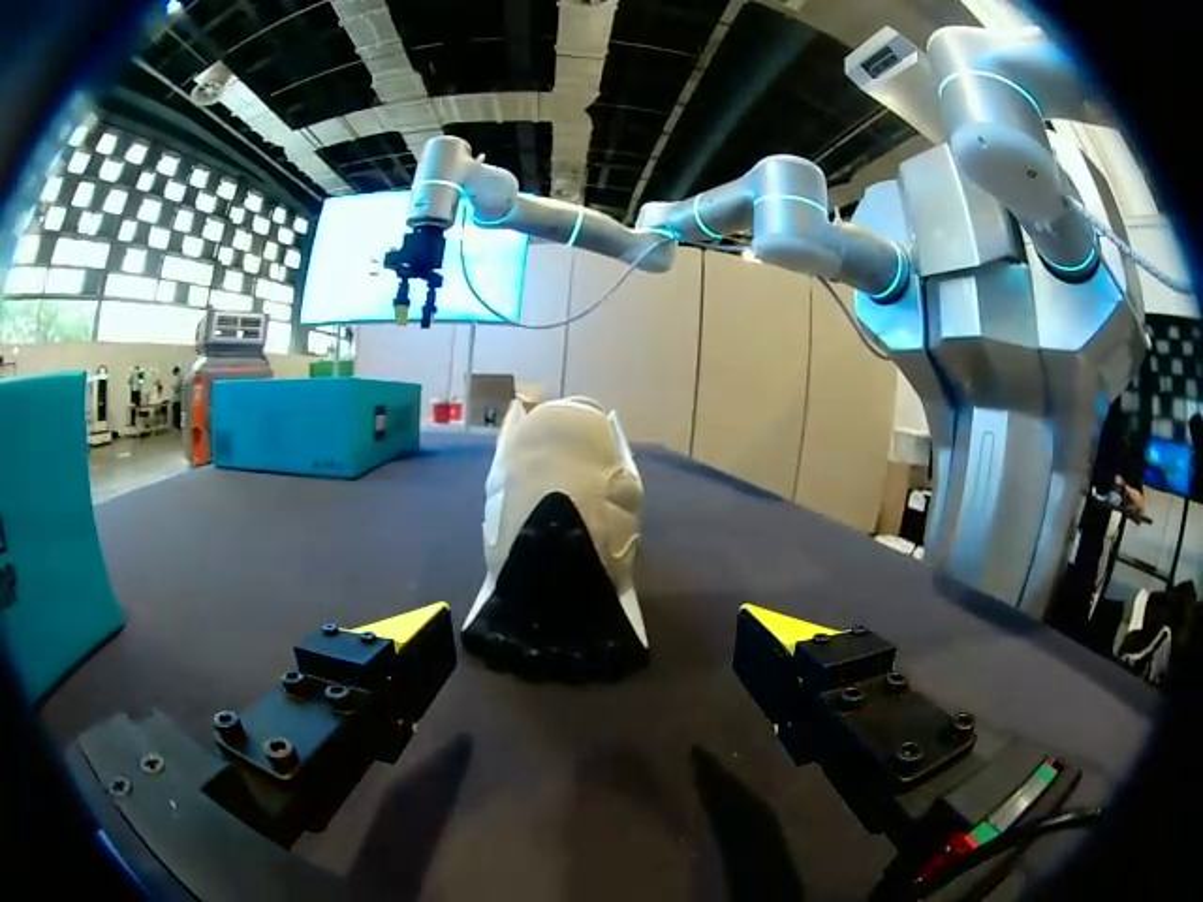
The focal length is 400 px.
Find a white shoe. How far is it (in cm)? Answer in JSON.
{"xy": [553, 615], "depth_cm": 16.3}
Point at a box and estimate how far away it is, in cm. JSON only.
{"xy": [303, 427], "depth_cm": 44.8}
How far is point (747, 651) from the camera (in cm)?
10.5
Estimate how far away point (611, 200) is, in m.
6.049
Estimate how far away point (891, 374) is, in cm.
232.6
